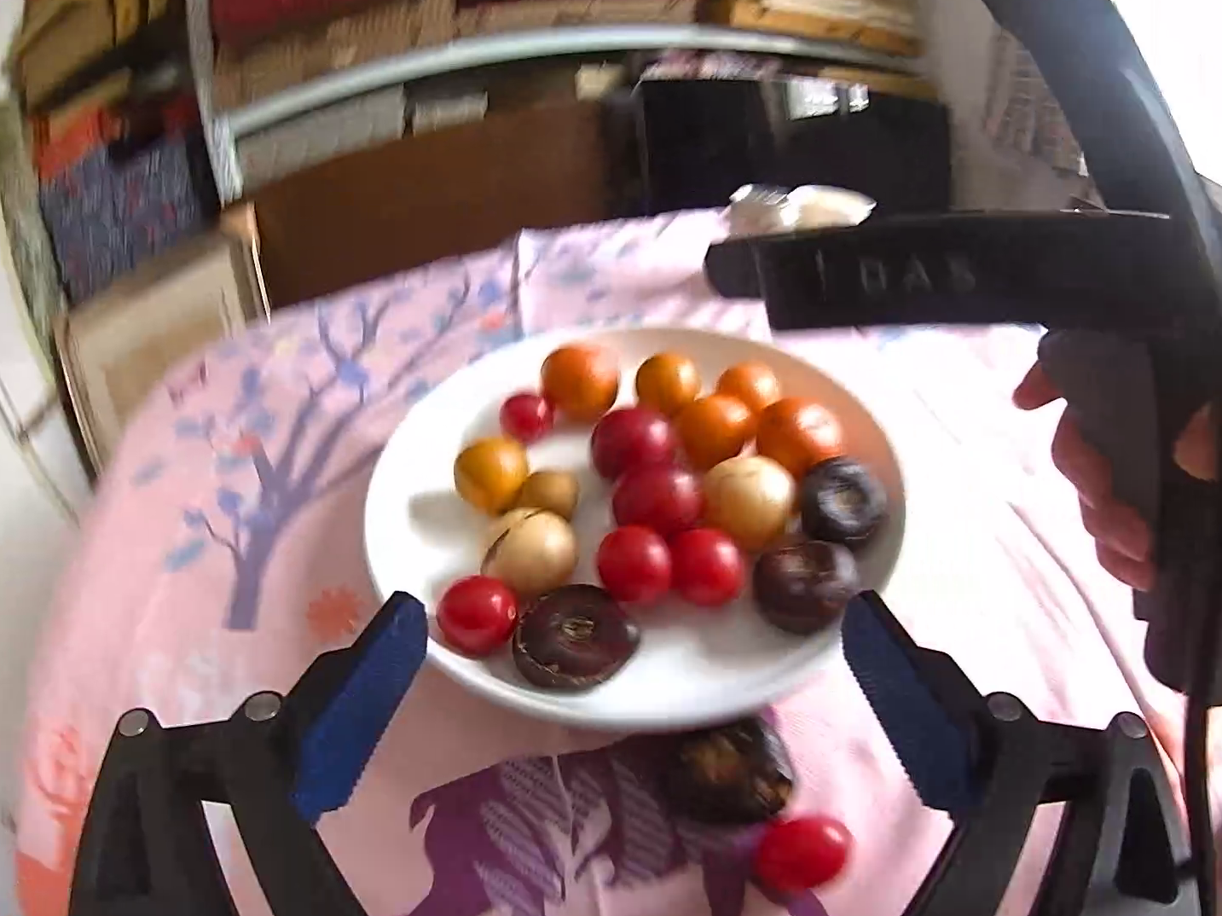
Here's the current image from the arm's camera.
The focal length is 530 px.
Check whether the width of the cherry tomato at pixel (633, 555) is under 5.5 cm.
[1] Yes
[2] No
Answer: [1]
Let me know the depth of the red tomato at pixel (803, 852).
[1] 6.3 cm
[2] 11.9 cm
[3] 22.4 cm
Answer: [2]
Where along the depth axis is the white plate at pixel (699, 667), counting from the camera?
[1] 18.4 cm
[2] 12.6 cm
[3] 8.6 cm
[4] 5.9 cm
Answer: [1]
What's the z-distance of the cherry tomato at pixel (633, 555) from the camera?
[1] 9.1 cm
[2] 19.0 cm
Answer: [2]
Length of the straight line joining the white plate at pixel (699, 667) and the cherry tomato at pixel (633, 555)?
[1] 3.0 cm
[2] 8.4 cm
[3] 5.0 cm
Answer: [3]
